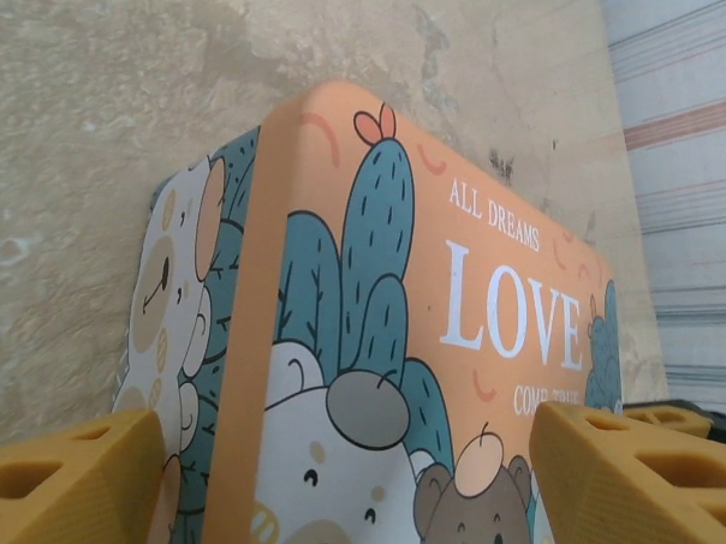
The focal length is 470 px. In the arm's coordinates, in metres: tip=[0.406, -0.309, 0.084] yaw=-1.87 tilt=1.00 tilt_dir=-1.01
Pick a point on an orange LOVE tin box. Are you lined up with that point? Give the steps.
Orange LOVE tin box: pixel (359, 317)
Where the gripper would land, going straight down: (344, 426)
Gap right in the picture ~ -0.007 m, ignoring height (the point only appears right of the landing spot because of the viewpoint)
Gap up in the picture ~ 0.020 m
Picture right, in the arm's axes = (cos(yaw), sin(yaw)) = (cos(-1.87), sin(-1.87)) = (-0.295, -0.956)
Picture up, in the arm's axes = (-sin(yaw), cos(yaw)) = (0.956, -0.295)
Move = gap right * picture right + gap up * picture up = -0.007 * (-0.295, -0.956) + 0.020 * (0.956, -0.295) = (0.021, 0.001) m
Goal = tip + move = (0.406, -0.309) + (0.021, 0.001) = (0.427, -0.308) m
Distance to move = sqrt(0.021**2 + 0.001**2) = 0.021 m
Lined up (within 0.02 m)? 0.021 >= 0.02, so no
